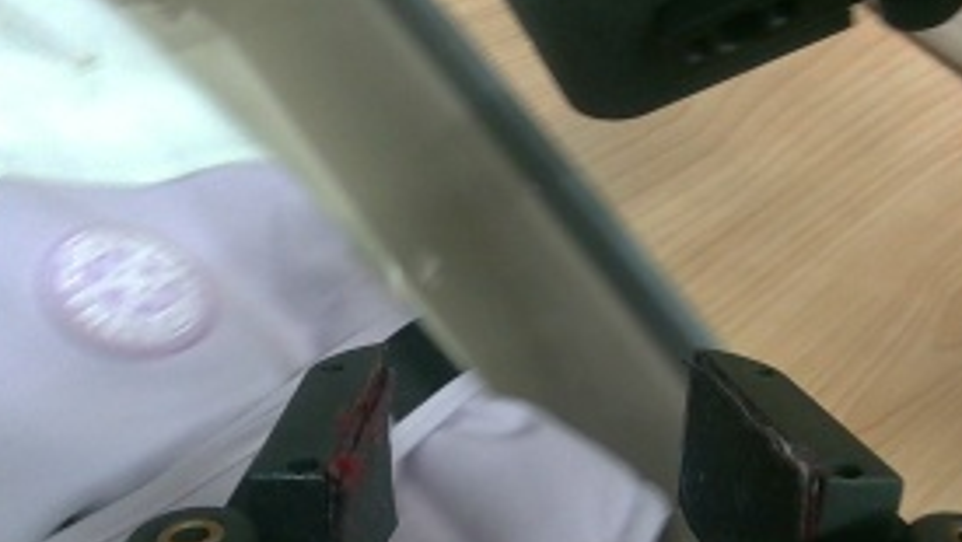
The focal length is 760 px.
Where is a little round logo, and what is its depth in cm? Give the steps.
Position in the image: (127, 284)
Edges: (47, 290), (208, 290)
Size in pixels = 208 − 47 = 161 px
Actual size ≈ 2.9 cm
Depth = focal length × actual size / size in pixels = 760 × 2.9 / 161 = 13.7 cm
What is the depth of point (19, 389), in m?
0.129
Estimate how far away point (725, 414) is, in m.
0.094
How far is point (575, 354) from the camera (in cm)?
18.3
